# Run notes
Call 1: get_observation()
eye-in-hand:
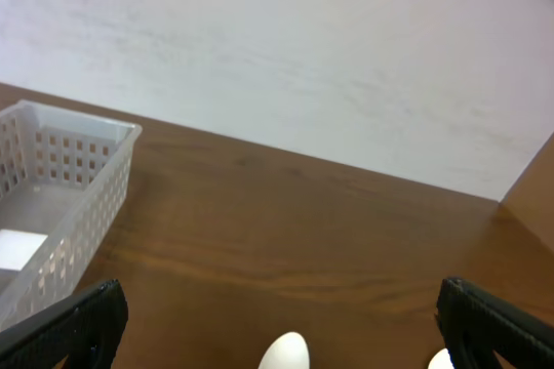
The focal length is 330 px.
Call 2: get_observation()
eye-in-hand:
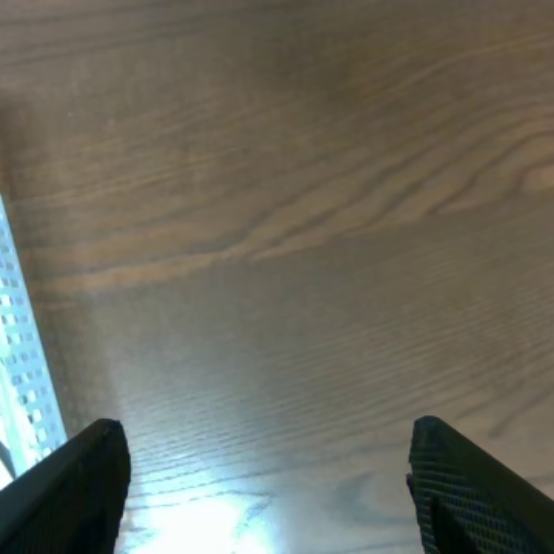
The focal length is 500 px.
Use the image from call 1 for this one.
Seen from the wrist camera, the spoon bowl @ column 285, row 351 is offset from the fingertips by 0.8 cm right.
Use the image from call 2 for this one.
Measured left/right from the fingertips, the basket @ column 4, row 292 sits 17.8 cm left.
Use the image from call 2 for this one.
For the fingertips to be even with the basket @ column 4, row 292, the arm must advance 23.3 cm.
